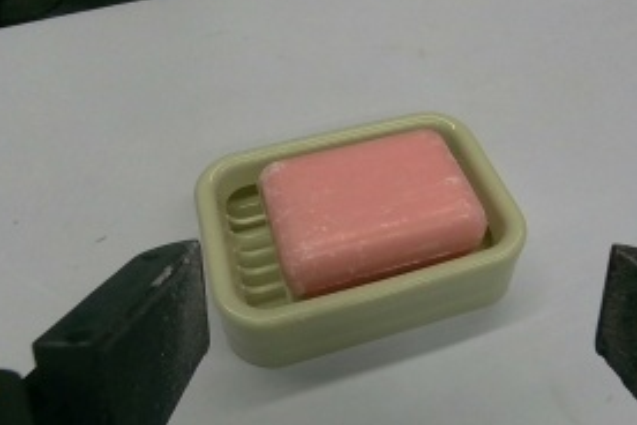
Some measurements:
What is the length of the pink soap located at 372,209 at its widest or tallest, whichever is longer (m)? Roughly 0.075 m.
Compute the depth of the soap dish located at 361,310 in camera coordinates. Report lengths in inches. Roughly 7.1 in.
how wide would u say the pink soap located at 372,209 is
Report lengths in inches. Roughly 2.1 in.
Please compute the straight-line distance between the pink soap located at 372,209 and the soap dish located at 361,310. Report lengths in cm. Roughly 3.7 cm.
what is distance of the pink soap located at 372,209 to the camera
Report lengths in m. Roughly 0.181 m.
